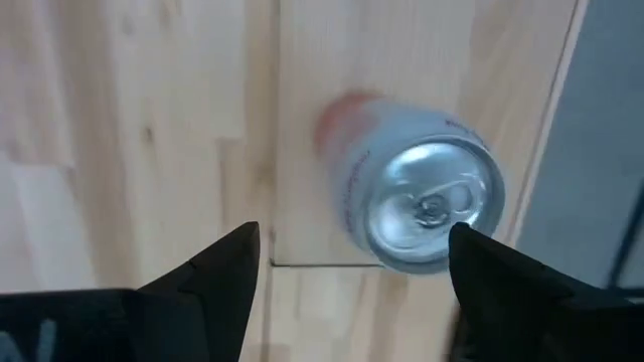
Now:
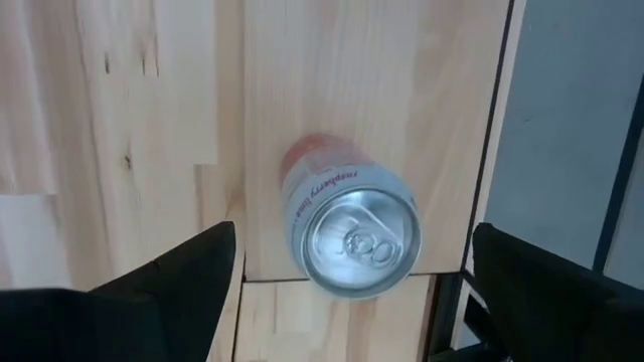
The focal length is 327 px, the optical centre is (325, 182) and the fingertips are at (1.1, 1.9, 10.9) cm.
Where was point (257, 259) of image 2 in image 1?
[285, 242]
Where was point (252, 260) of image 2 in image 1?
[280, 242]
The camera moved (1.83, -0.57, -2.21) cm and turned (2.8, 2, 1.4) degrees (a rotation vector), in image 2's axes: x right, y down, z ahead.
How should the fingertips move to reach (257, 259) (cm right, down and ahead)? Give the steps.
Same point in image 1: (285, 242)
Lens distortion: small
Without the rotation = (285, 242) rotated by (-2.8, -2, -1.4) degrees = (275, 260)
Shift in x = 275 - 257 = 18 px
Pixels from centre = 275 - 325 = -50 px
Depth = (focal length * move right - pixels from centre * move ahead) / shift = (327 * 1.83 - (-50) * (-2.21)) / 18 = (598.41 - 110.5) / 18 = 487.91 / 18 = 27.1 cm
Right of the camera = (x - centre x) * depth / focal length = (257 - 325) * 27.1 / 327 = -5.6 cm
Down from the camera = (y - centre y) * depth / focal length = (259 - 182) * 27.1 / 327 = 6.4 cm
Offset = (right, down, depth) - fingertips = (-5.6, 6.4, 27.1) - (1.1, 1.9, 10.9) = (-6.7, 4.5, 16.2) cm
If I closed now, would that point be between the fingertips? no
